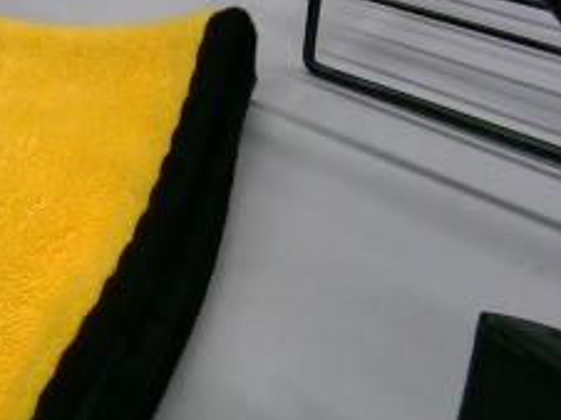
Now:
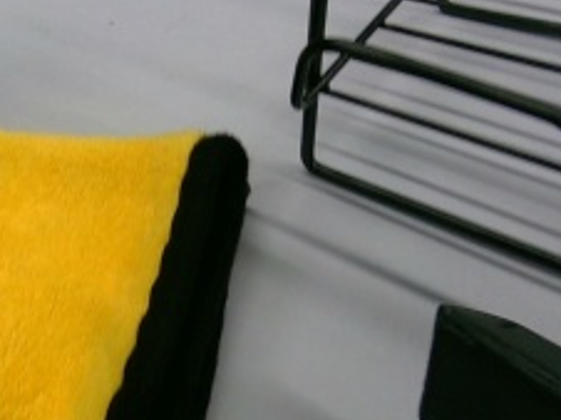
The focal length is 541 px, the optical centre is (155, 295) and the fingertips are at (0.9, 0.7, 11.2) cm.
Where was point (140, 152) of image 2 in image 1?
[159, 33]
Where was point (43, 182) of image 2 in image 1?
[68, 66]
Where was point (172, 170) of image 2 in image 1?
[188, 44]
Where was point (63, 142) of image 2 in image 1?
[85, 29]
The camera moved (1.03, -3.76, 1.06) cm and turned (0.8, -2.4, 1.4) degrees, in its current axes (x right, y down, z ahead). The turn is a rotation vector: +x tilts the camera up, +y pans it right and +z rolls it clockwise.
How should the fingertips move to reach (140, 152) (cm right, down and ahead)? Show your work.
In image 1: (159, 33)
Lens distortion: small
Corrected for the turn = (159, 33) rotated by (-0.8, 2.4, -1.4) degrees = (175, 42)
Disparity in y = 42 - 152 = -110 px
Pixels from centre = 42 - 295 = -253 px
Depth = (focal length × move down - pixels from centre × move ahead) / disparity = (541 × (-3.76) - (-253) × 1.06) / (-110) = (-2034.16 - (-268.18)) / (-110) = -1765.98 / (-110) = 16.1 cm
Right of the camera = (x - centre x) × depth / focal length = (140 - 155) × 16.1 / 541 = -0.4 cm
Down from the camera = (y - centre y) × depth / focal length = (152 - 295) × 16.1 / 541 = -4.3 cm
From the fingertips = (right, down, depth) - fingertips = (-0.4, -4.3, 16.1) - (0.9, 0.7, 11.2) = (-1.3, -5.0, 4.9) cm
Is that point where the fingertips would close? no
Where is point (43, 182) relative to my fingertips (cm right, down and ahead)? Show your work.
In image 1: (68, 66)
Lens distortion: small
Corrected for the turn = (68, 66) rotated by (-0.8, 2.4, -1.4) degrees = (86, 78)
Disparity in y = 78 - 182 = -104 px
Pixels from centre = 78 - 295 = -217 px
Depth = (focal length × move down - pixels from centre × move ahead) / disparity = (541 × (-3.76) - (-217) × 1.06) / (-104) = (-2034.16 - (-230.02)) / (-104) = -1804.14 / (-104) = 17.3 cm
Right of the camera = (x - centre x) × depth / focal length = (43 - 155) × 17.3 / 541 = -3.6 cm
Down from the camera = (y - centre y) × depth / focal length = (182 - 295) × 17.3 / 541 = -3.6 cm
From the fingertips = (right, down, depth) - fingertips = (-3.6, -3.6, 17.3) - (0.9, 0.7, 11.2) = (-4.5, -4.3, 6.1) cm
Is that point where the fingertips would close? no
